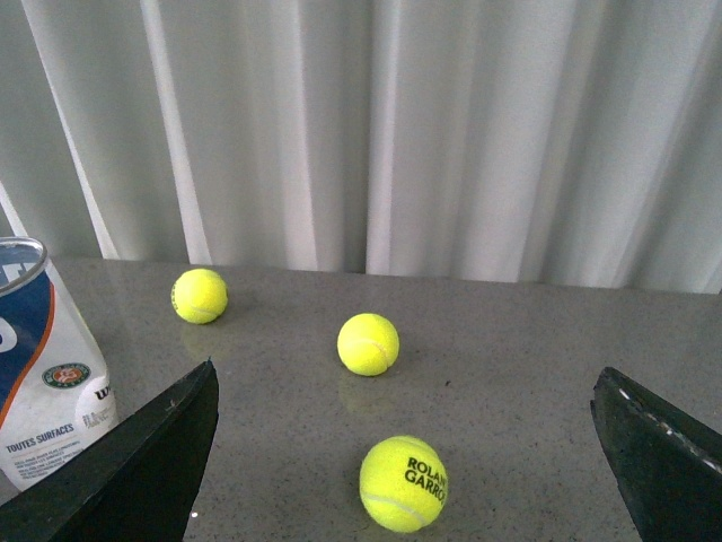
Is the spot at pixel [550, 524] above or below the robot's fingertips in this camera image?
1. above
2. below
2
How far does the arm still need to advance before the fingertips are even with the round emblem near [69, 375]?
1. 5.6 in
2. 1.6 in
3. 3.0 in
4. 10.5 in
1
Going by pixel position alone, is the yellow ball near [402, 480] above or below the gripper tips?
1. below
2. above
1
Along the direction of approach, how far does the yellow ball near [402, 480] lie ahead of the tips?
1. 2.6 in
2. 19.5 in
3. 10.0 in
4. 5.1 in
4
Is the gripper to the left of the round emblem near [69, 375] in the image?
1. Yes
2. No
2
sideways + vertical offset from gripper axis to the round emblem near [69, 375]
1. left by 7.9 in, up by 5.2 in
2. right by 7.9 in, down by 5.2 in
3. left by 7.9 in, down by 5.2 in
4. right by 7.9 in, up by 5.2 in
3
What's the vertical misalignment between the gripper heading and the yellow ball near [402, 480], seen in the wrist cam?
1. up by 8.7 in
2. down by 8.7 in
2
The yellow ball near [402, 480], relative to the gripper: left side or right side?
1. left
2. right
2
